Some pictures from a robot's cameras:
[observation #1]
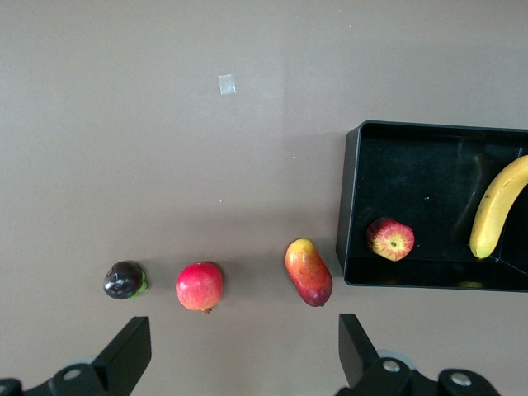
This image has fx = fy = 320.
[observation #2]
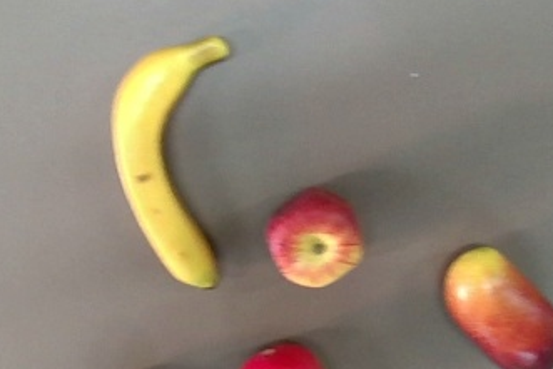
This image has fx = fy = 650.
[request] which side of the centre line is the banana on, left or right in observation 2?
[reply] left
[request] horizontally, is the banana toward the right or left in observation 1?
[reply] right
